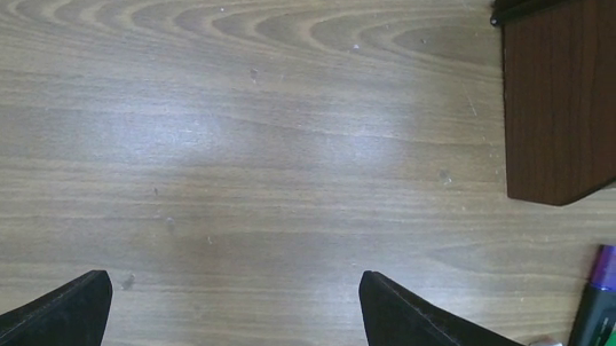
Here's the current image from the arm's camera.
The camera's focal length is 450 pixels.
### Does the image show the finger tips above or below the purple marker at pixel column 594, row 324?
The finger tips appear above the purple marker at pixel column 594, row 324 in the image.

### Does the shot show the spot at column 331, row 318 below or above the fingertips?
In the shot, the spot at column 331, row 318 is below the fingertips.

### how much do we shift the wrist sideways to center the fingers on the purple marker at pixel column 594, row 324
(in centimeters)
Something like 26.4 cm right.

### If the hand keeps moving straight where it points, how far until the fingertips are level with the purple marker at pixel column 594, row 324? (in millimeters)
About 74 mm, forward only.

